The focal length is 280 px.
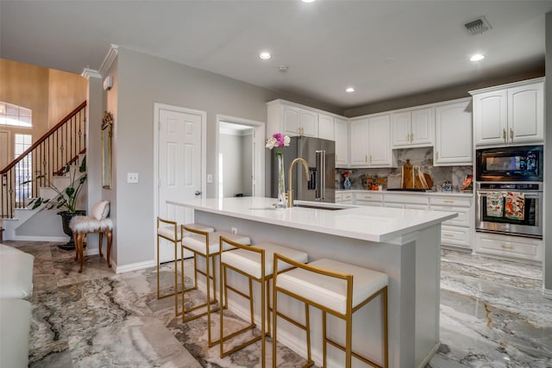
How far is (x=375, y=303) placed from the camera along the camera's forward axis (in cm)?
147

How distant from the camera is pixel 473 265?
11.9 feet

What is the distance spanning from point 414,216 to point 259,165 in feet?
10.7

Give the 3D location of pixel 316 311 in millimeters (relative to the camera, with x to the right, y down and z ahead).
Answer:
(254, 792, 1710)

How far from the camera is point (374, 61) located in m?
3.70

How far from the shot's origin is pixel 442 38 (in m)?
3.06

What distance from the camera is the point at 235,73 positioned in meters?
4.12

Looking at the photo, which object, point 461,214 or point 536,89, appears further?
point 461,214

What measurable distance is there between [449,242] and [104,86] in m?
5.61

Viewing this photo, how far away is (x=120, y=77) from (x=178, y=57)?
771 mm

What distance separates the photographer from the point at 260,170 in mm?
4715

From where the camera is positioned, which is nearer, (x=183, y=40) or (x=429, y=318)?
(x=429, y=318)

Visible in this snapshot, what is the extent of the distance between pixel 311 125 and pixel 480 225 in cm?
307

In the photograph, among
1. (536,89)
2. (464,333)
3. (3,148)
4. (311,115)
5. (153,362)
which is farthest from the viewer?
(3,148)

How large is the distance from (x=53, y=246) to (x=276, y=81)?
458 cm

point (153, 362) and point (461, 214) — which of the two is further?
point (461, 214)

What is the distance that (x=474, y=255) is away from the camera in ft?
13.4

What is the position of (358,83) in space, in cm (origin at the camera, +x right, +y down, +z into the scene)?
(136, -167, 457)

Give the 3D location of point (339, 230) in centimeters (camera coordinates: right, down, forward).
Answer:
(29, 22, 128)

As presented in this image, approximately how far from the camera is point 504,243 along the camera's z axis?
3797 mm

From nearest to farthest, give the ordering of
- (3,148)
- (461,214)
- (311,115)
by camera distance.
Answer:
1. (461,214)
2. (311,115)
3. (3,148)

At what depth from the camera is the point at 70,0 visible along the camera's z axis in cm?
242

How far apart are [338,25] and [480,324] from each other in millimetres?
2976
